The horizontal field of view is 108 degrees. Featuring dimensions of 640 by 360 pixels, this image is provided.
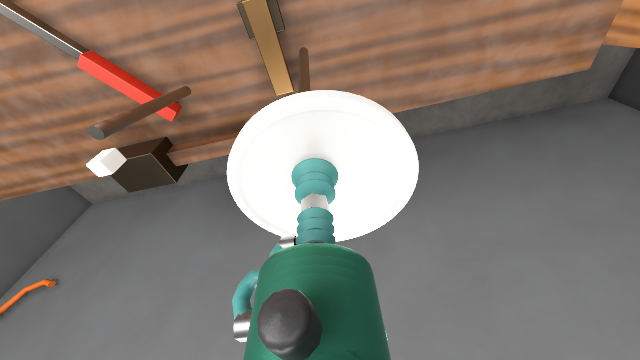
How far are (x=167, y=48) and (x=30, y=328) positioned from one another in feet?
5.02

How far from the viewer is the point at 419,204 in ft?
3.48

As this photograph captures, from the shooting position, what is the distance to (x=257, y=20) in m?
0.35

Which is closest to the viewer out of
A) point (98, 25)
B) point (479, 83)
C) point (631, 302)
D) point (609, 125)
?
point (98, 25)

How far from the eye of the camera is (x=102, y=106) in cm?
45.5

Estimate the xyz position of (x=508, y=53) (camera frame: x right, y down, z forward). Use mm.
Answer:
(329, -221, 408)

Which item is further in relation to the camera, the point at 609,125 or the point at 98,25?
the point at 609,125

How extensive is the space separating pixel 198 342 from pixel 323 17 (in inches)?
41.79

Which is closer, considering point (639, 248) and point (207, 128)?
point (207, 128)

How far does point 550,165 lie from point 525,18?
1.00 meters

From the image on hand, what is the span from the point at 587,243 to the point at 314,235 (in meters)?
1.15

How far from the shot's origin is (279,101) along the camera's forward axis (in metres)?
0.10

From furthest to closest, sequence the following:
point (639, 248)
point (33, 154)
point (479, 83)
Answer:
point (639, 248) > point (33, 154) > point (479, 83)

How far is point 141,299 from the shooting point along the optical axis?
1032 millimetres

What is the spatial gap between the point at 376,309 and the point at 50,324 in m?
1.68

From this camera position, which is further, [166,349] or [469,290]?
[166,349]

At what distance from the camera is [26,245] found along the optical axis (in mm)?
1375

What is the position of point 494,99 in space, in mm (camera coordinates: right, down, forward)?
(964, -445, 1291)

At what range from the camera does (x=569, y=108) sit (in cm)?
130.4

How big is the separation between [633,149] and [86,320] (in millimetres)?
2490

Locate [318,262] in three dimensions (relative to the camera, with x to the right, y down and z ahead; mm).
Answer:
(0, 23, 66)

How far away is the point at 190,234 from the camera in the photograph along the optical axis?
126.6 centimetres

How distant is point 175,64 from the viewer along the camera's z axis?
40.8 centimetres
